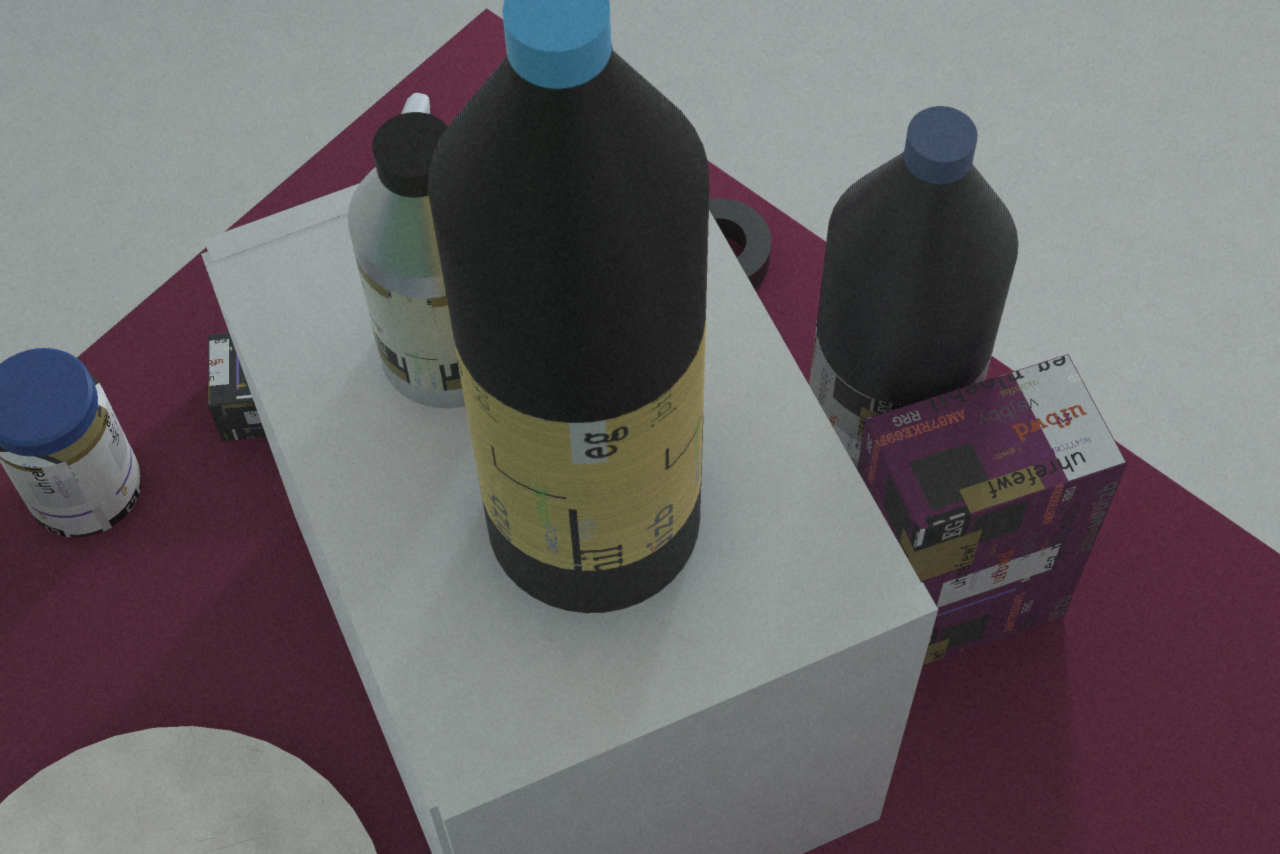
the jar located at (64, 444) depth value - 1.040 metres
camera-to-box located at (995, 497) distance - 0.931 metres
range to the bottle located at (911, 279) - 0.902 metres
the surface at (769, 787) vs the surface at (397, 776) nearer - the surface at (769, 787)
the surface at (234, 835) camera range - 1.033 metres
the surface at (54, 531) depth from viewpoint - 1.115 metres
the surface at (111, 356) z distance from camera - 1.181 metres
